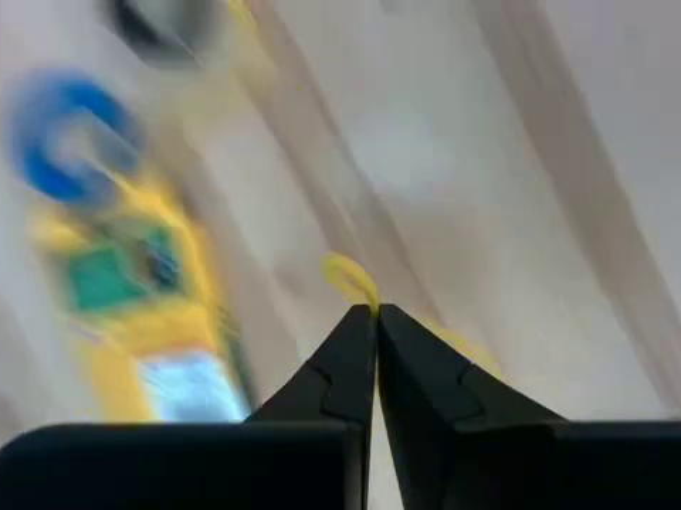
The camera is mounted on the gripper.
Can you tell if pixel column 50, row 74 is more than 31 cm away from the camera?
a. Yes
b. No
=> b.
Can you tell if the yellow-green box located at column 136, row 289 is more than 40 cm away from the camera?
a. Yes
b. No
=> b.
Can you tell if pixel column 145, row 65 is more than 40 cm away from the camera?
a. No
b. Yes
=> a.
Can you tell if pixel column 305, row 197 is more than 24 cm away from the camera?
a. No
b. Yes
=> a.
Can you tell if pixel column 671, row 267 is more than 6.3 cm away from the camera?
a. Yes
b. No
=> a.
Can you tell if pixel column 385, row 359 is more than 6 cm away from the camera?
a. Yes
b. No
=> a.
